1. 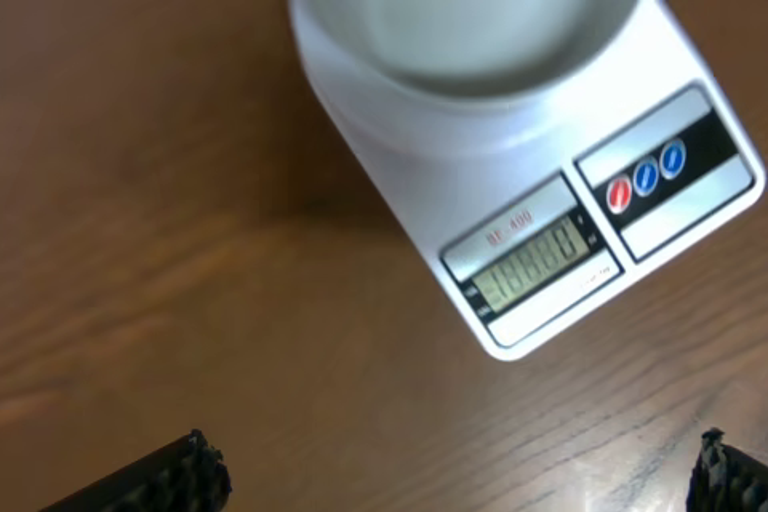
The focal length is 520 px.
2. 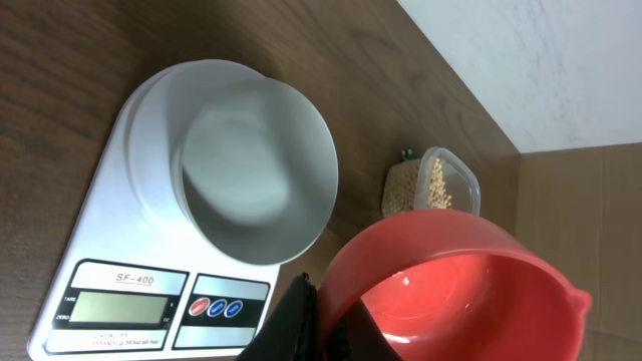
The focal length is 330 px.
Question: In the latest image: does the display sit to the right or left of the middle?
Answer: left

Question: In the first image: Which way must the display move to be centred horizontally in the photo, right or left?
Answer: left

